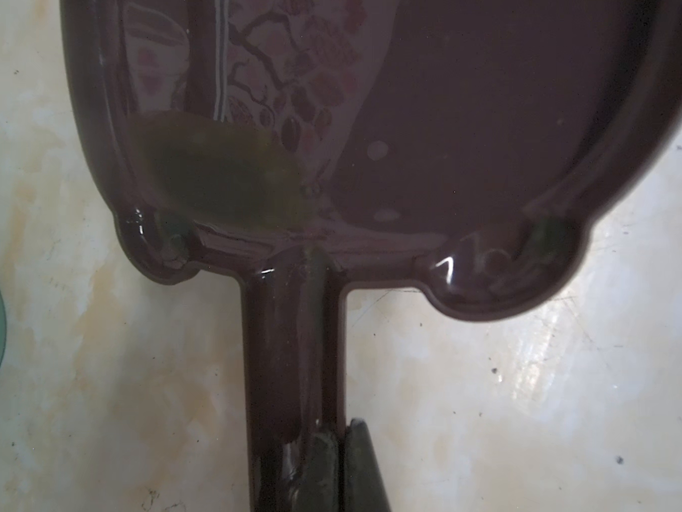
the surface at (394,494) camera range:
12.9 centimeters
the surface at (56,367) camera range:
15.3 centimeters
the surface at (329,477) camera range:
7.2 centimeters
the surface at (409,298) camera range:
12.6 centimeters
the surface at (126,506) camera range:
14.9 centimeters
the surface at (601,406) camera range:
11.7 centimeters
